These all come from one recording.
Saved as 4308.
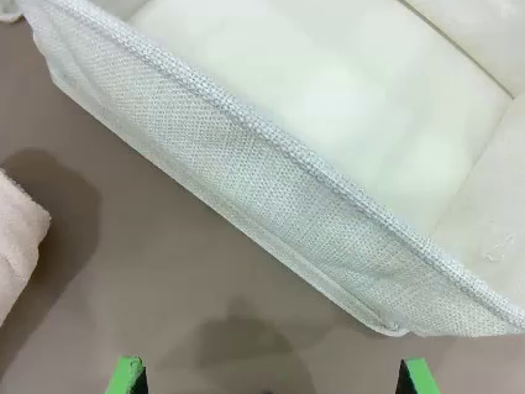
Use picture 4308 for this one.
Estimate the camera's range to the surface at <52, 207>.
23.4cm

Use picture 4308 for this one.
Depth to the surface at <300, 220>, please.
17.2cm

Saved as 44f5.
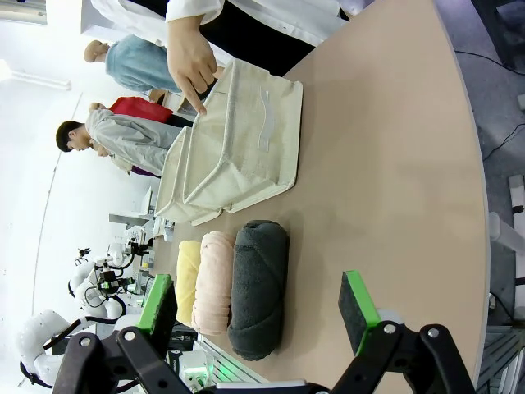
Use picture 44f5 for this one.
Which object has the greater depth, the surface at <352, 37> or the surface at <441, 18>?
the surface at <352, 37>

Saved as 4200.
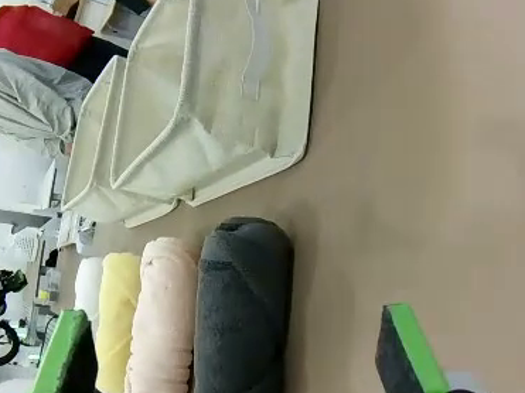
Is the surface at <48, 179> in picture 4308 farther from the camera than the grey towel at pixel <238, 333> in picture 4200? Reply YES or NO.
NO

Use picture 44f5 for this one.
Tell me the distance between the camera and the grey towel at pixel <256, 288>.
40.8cm

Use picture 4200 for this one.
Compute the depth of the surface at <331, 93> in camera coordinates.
46.9cm

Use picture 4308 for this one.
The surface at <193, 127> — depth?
16.1cm

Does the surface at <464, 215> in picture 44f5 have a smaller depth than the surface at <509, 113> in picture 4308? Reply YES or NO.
YES

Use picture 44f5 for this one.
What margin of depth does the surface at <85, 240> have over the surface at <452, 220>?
374.3cm

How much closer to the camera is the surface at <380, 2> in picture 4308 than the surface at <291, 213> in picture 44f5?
18.5cm

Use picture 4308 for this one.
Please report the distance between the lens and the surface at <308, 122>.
26.6cm

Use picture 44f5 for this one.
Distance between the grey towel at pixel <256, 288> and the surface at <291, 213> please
13.7cm

